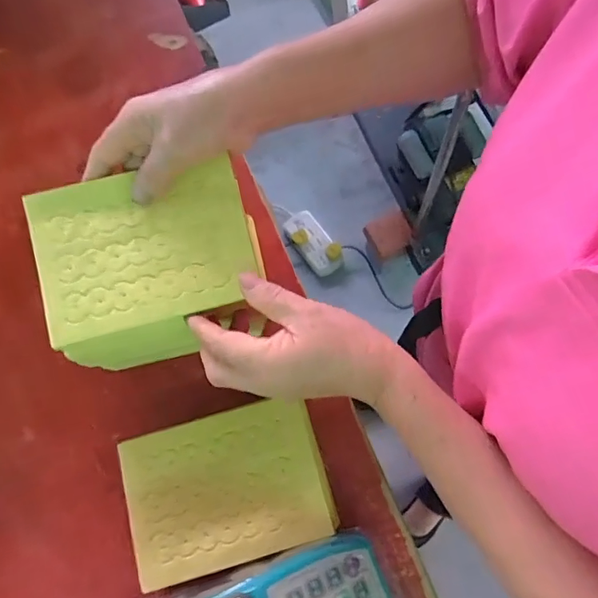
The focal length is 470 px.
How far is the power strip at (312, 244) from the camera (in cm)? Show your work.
Opposite edges: (290, 216), (337, 270)
Actual size ≈ 21.7 cm
Size in the image = √((337 - 290)² + (270 - 216)²) = 72 px
Distance = focal length · actual size / size in the image = 470 · 21.7 / 72 = 141.7 cm
